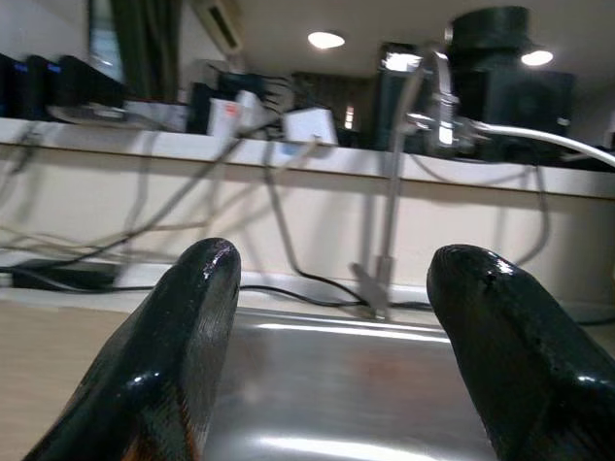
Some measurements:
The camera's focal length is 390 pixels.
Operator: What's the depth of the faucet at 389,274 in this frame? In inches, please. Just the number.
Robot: 21.1
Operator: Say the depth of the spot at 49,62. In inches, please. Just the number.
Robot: 25.1
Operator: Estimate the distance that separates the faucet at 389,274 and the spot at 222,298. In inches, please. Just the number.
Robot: 18.6
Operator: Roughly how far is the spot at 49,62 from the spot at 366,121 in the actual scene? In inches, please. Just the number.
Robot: 21.5
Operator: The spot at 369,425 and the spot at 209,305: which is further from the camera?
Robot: spot at 369,425
